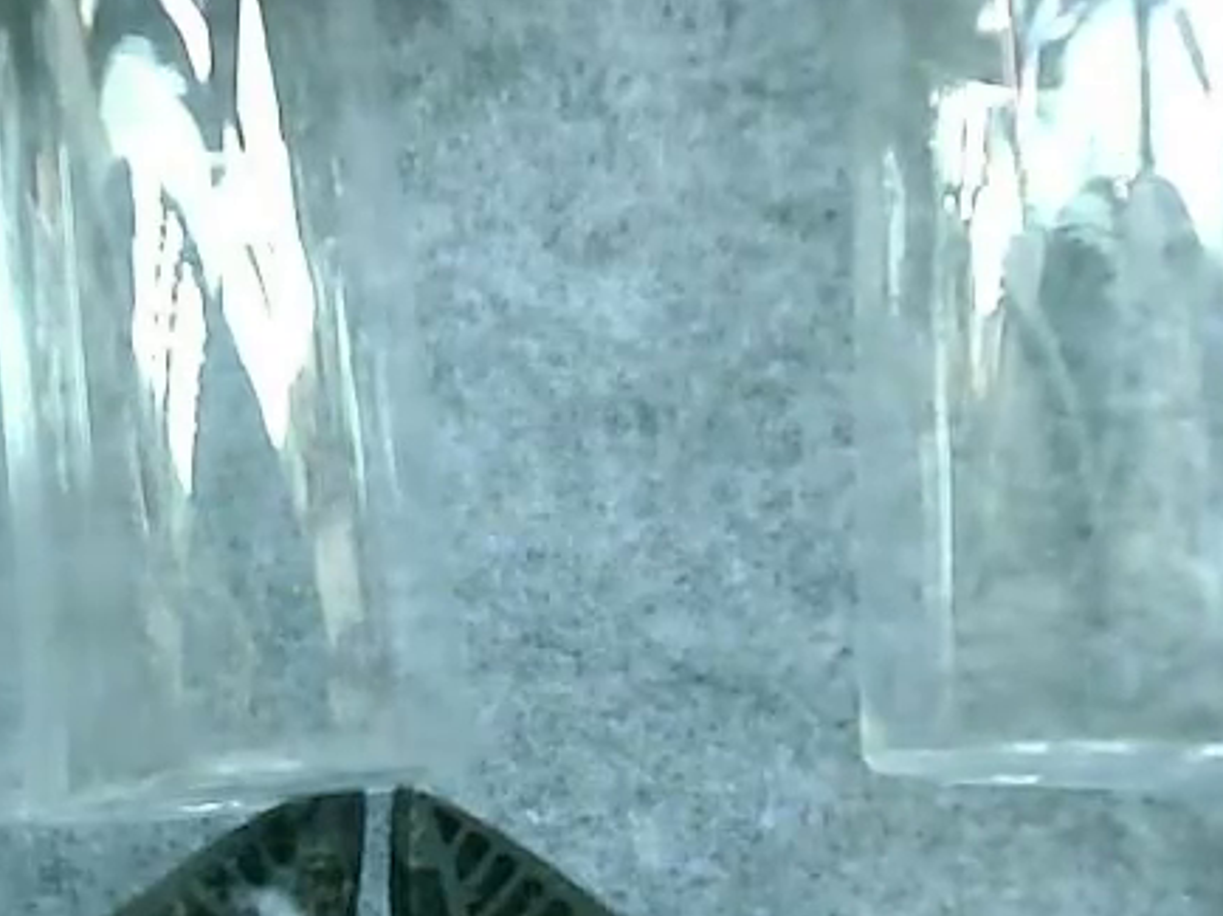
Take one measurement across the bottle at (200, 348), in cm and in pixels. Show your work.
Real span ≈ 4.7 cm
Edges: (5, 368), (409, 327)
Apparent span = sqrt((409 - 5)^2 + (368 - 327)^2) = 406 px
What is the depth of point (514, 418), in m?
0.14
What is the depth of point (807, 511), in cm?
14.0
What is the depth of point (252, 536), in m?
0.14
